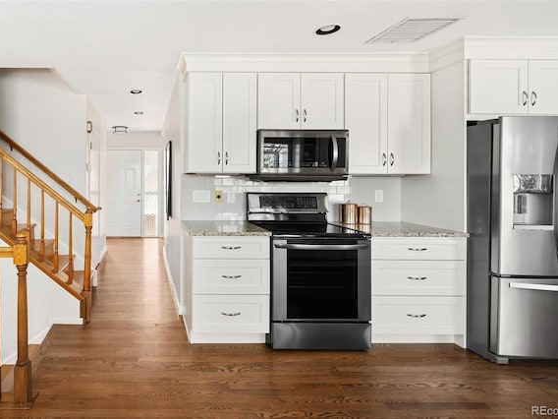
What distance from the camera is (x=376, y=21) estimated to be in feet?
10.9

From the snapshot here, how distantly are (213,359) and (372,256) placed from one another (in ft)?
4.26

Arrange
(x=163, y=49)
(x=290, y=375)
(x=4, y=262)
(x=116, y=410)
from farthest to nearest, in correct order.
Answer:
1. (x=4, y=262)
2. (x=163, y=49)
3. (x=290, y=375)
4. (x=116, y=410)

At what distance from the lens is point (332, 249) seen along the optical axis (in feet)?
12.2

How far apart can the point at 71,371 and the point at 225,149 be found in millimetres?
1924

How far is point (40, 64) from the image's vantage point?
4.57 m

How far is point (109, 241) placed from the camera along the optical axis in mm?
10974

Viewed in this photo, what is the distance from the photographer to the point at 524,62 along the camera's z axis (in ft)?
12.4

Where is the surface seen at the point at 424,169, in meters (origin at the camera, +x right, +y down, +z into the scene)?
(1.16, -0.32, 4.26)

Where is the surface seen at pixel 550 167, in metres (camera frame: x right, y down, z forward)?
(1.72, -0.27, 3.40)

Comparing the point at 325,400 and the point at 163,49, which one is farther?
the point at 163,49

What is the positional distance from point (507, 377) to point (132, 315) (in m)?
3.16

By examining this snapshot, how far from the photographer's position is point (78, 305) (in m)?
4.71

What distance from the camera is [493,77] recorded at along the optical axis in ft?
12.4

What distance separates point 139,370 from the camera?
3349mm

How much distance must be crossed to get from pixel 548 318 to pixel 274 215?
2.18 m

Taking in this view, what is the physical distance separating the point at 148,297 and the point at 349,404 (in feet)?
10.9

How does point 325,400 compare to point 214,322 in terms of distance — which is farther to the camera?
point 214,322

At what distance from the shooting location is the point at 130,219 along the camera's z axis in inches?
454

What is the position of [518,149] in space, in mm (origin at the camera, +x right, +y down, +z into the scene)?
(1522, -378, 3408)

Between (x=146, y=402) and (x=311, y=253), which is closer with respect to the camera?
(x=146, y=402)

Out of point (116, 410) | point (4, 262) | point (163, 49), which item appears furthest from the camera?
point (4, 262)

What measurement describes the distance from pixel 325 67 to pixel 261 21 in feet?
3.26
